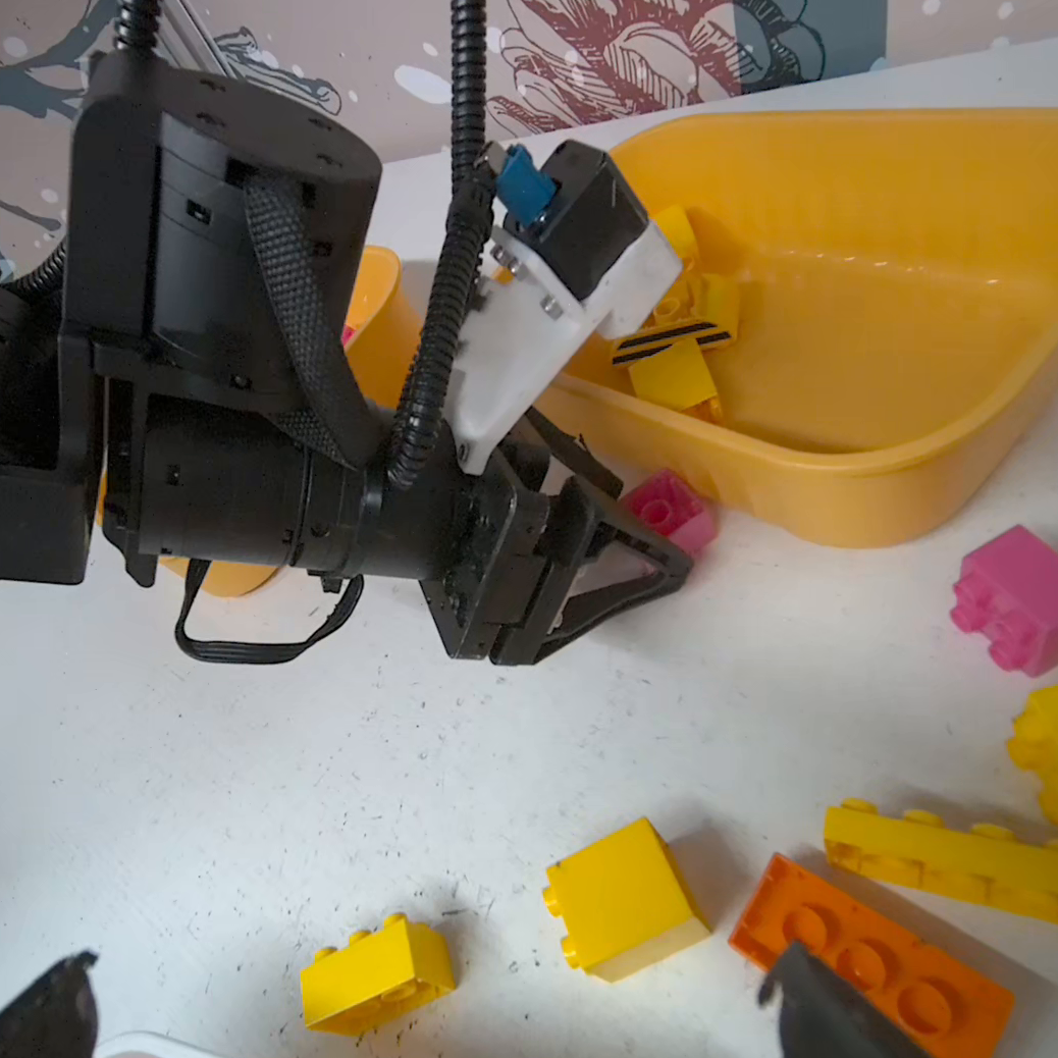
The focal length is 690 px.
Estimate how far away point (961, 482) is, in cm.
23.2
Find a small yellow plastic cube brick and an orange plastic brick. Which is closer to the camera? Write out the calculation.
Small yellow plastic cube brick: at (621, 899), depth ~ 21.9 cm
Orange plastic brick: at (947, 1005), depth ~ 18.4 cm
Depths: 18.4 < 21.9
Closer: orange plastic brick
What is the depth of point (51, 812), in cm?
43.1
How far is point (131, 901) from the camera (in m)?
0.361
